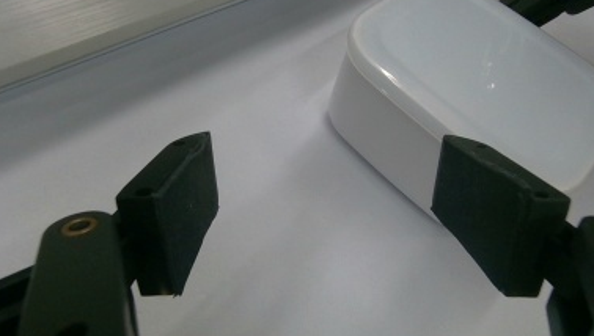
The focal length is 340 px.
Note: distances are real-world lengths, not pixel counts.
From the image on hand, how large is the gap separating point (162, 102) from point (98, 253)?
14.8cm

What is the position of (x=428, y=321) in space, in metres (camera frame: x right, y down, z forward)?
(0.062, 0.073, 0.160)

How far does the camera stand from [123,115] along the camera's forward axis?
7.33 inches

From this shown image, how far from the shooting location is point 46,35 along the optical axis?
188mm

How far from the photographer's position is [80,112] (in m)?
0.182

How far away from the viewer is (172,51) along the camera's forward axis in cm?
21.7

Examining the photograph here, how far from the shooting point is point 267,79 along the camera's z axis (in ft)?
0.724

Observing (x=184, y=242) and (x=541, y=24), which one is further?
(x=541, y=24)

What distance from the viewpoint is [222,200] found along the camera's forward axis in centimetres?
17.2

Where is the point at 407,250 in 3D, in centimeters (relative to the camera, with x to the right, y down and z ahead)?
(5.8, 4.3, 17.7)

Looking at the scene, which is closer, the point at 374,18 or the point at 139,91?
the point at 374,18

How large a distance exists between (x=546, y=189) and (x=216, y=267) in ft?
0.422

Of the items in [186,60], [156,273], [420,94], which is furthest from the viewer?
[186,60]

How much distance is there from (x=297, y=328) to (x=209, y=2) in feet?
0.694

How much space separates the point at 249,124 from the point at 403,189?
0.313 ft

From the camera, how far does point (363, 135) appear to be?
187 millimetres

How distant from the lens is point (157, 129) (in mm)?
186

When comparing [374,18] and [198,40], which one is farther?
[198,40]

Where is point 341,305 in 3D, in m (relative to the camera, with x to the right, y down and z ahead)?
(0.021, 0.063, 0.156)

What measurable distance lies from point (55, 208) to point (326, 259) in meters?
0.126

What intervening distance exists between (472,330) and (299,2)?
0.250 meters

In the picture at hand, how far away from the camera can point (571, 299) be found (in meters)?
0.067

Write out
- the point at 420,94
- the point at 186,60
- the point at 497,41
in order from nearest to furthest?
1. the point at 420,94
2. the point at 497,41
3. the point at 186,60
